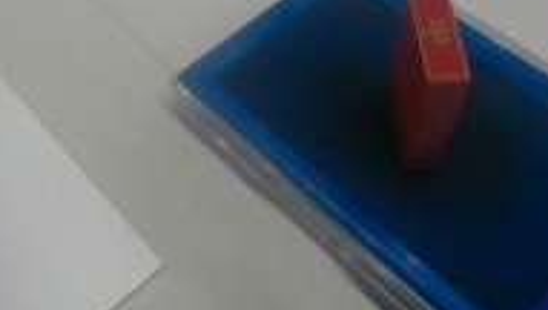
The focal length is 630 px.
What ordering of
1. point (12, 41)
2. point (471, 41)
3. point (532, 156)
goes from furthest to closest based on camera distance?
point (12, 41)
point (471, 41)
point (532, 156)

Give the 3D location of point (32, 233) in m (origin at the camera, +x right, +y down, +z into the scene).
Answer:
(-0.077, 0.025, 0.195)

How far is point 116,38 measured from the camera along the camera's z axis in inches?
9.34

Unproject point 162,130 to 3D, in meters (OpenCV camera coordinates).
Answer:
(-0.039, -0.008, 0.215)

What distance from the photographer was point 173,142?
0.21 m

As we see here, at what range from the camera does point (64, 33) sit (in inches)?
9.45

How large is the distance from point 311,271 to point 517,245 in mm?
57

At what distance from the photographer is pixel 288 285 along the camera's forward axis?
185 millimetres

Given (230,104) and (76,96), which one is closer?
(230,104)

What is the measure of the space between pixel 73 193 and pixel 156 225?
0.102ft

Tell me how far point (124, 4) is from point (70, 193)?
8.6 centimetres

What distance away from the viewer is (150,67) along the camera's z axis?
9.04 inches

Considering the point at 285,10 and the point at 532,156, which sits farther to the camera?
the point at 285,10

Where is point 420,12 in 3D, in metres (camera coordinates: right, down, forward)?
(0.037, -0.036, 0.162)

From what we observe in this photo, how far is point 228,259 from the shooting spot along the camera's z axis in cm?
18.9

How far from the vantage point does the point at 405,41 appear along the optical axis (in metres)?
0.17

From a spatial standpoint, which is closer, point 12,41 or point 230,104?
point 230,104

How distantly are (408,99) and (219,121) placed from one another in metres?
0.06

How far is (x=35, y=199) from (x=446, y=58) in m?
0.14

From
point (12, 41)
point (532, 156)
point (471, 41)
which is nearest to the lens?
point (532, 156)

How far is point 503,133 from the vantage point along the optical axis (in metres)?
0.19

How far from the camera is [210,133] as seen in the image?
0.21m

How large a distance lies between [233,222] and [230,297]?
0.079 ft
